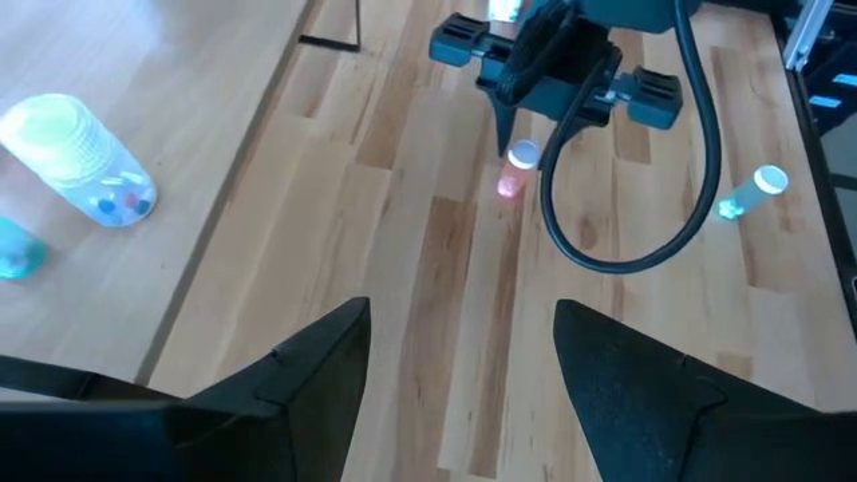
Which gripper-frame move puts the fingers right at the white-capped bottle near (55,135)? Use centimeters. Round it. Answer: You'd move 16 centimetres left, 4 centimetres up and 8 centimetres forward.
How much approach distance remains between the fingertips and the pink bottle near (522,162)? Use centimeters. Round it. Answer: Around 28 centimetres to go.
Which side of the fingers is the pink bottle near (522,162) on, and how far over? Use centimeters. Round it. Answer: 7 centimetres right, approximately.
